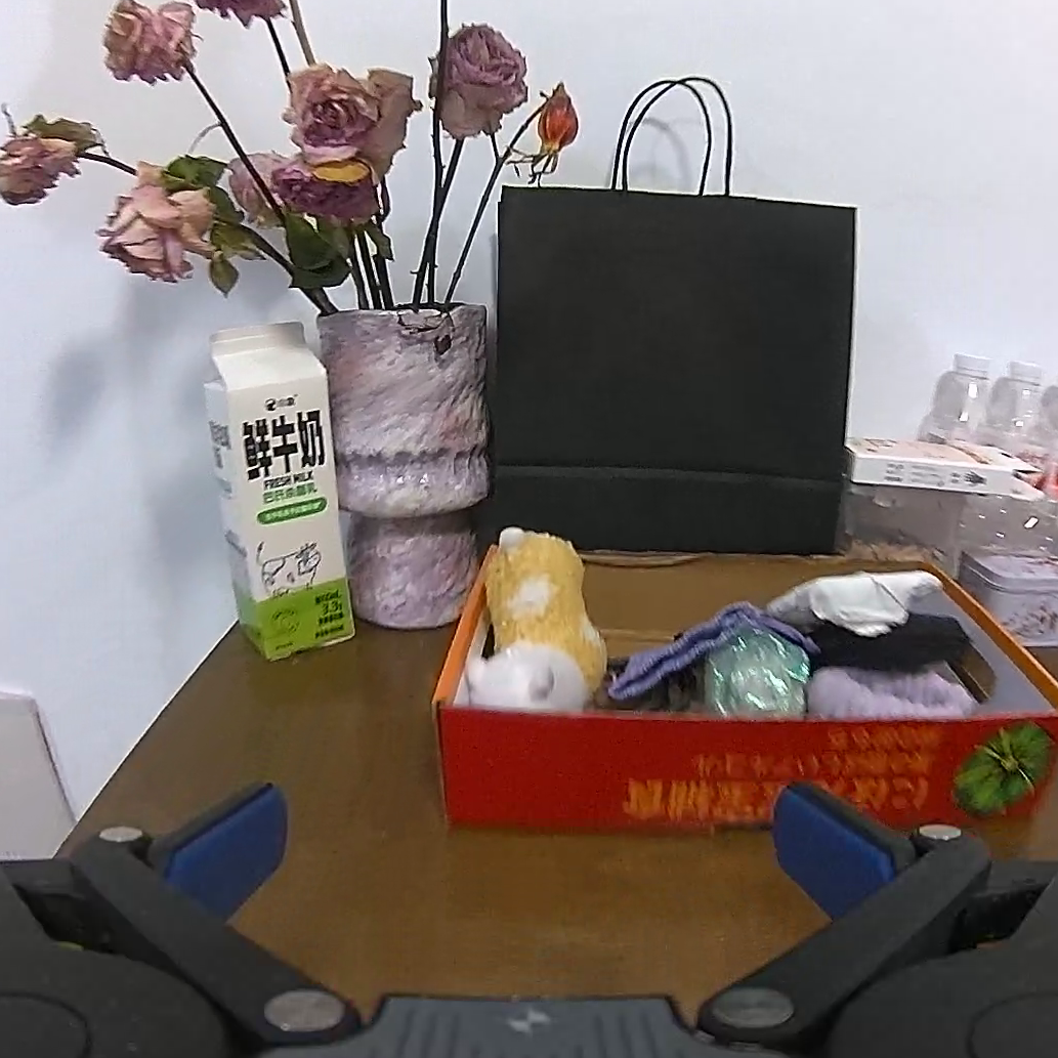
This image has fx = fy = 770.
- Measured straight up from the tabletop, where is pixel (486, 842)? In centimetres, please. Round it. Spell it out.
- Zero centimetres
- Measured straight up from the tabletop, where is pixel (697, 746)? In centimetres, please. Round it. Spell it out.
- Six centimetres
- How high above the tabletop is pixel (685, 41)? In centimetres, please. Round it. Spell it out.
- Forty-eight centimetres
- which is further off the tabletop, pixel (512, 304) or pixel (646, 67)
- Pixel (646, 67)
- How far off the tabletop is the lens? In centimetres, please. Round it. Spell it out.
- Twenty-five centimetres
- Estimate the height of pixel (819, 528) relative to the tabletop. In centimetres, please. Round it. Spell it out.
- Nine centimetres
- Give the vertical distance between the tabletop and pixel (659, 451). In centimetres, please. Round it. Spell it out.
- Fourteen centimetres
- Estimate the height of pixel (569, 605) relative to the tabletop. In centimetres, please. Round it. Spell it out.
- Eight centimetres
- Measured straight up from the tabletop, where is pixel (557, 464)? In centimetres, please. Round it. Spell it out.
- Thirteen centimetres
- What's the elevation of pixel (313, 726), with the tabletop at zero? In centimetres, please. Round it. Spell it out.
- Zero centimetres
